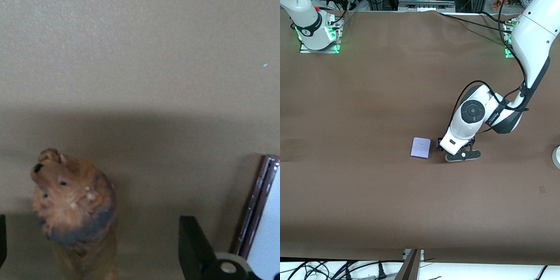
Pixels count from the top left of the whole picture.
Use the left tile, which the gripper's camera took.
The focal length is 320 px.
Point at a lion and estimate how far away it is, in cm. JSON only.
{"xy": [77, 208], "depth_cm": 12.1}
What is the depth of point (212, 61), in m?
0.187
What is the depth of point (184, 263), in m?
0.139
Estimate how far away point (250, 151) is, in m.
0.194
